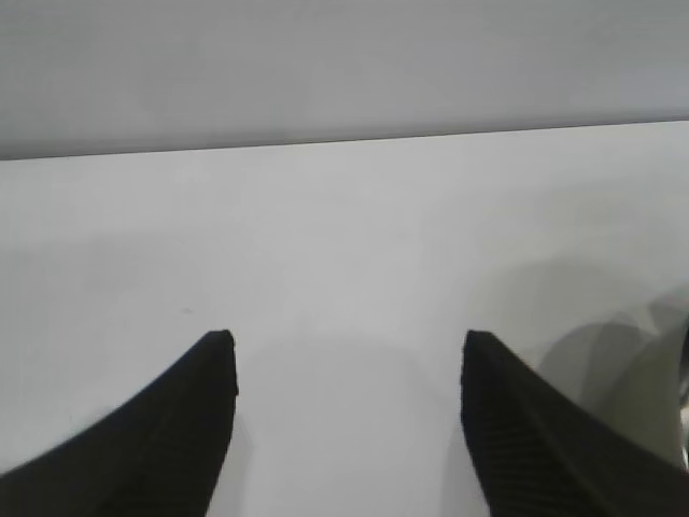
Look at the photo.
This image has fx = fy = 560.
### How far is the surface at (496, 364) from me, looking through this camera?
approx. 10.1 centimetres

### The surface at (195, 158) is how far from the camera?
approx. 33.1 centimetres

### I'd like the distance from the camera to the surface at (200, 313).
approx. 27.7 centimetres

### I want to know how far the surface at (441, 126) is from the camera.
approx. 45.9 centimetres

### In the actual world, the surface at (200, 313) is how far from the surface at (496, 364)?
approx. 20.4 centimetres

